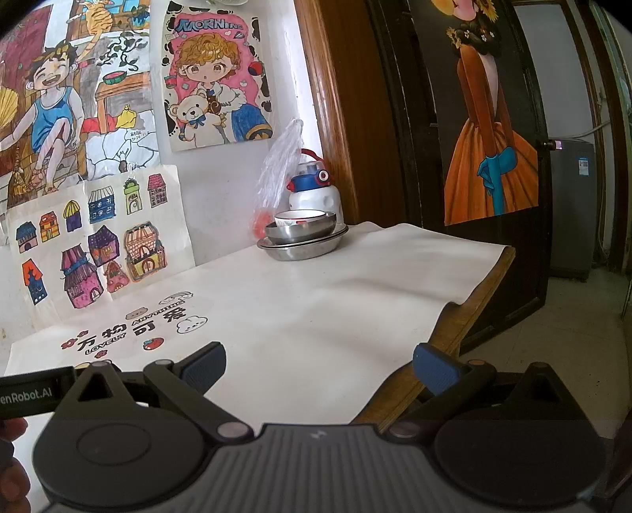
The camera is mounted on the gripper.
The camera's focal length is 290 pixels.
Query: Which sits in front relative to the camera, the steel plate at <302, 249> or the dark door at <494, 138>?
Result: steel plate
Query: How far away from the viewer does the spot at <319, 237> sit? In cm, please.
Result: 47.4
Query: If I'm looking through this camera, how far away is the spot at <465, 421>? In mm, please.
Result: 53
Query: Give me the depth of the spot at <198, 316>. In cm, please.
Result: 34.4
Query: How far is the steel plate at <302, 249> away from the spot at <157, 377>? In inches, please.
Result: 15.8
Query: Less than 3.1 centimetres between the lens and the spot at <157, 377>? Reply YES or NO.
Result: NO
